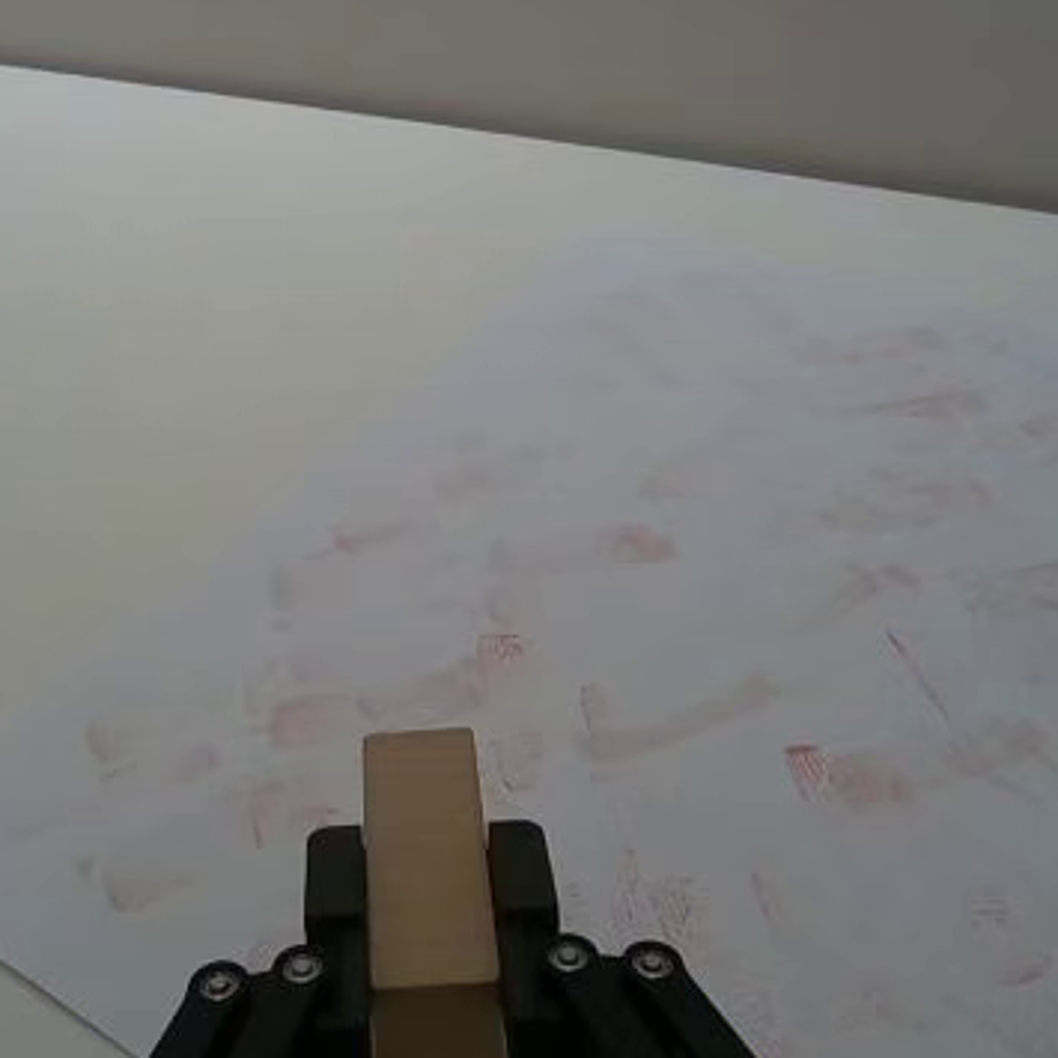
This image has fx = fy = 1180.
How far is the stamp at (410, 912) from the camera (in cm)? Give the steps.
Real span ≈ 1.8 cm
Edge pixels: (364, 915), (492, 908)
Span in pixels = √((492 − 364)² + (915 − 908)²) = 128 px
Distance = focal length × real span ÷ span in pixels = 1180 × 1.8 ÷ 128 = 16.6 cm
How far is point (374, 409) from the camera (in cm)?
31.4
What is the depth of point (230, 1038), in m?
0.140
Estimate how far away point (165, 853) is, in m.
0.211
